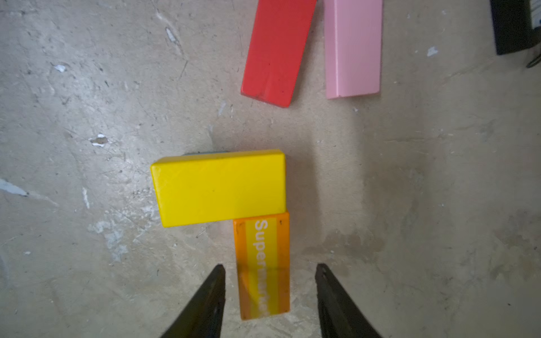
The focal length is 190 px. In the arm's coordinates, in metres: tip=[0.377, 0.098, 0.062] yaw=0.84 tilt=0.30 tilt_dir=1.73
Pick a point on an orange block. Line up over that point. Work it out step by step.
Orange block: pixel (261, 243)
Going straight down, the gripper lands at: (265, 268)
Error right in the image ≈ -0.002 m
Error up in the image ≈ 0.014 m
Image right, in the arm's axes = (cos(yaw), sin(yaw)) = (cos(0.84), sin(0.84)) = (0.667, 0.745)
Image up, in the arm's axes = (-sin(yaw), cos(yaw)) = (-0.745, 0.667)
Move = error right * image right + error up * image up = -0.002 * (0.667, 0.745) + 0.014 * (-0.745, 0.667) = (-0.012, 0.008) m
New position = tip + move = (0.377, 0.098) + (-0.012, 0.008) = (0.365, 0.106) m
Length of the move = sqrt((-0.012)^2 + 0.008^2) = 0.014 m
Lined up before moving (within 0.02 m)? 0.014 < 0.02, so yes
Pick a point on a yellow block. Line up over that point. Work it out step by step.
Yellow block: pixel (218, 187)
Going straight down, the gripper lands at: (265, 268)
Error right in the image ≈ -0.022 m
Error up in the image ≈ 0.042 m
Image right, in the arm's axes = (cos(yaw), sin(yaw)) = (cos(0.84), sin(0.84)) = (0.667, 0.745)
Image up, in the arm's axes = (-sin(yaw), cos(yaw)) = (-0.745, 0.667)
Move = error right * image right + error up * image up = -0.022 * (0.667, 0.745) + 0.042 * (-0.745, 0.667) = (-0.046, 0.012) m
New position = tip + move = (0.377, 0.098) + (-0.046, 0.012) = (0.331, 0.110) m
Length of the move = sqrt((-0.046)^2 + 0.012^2) = 0.048 m
Lined up before moving (within 0.02 m)? 0.048 >= 0.02, so no
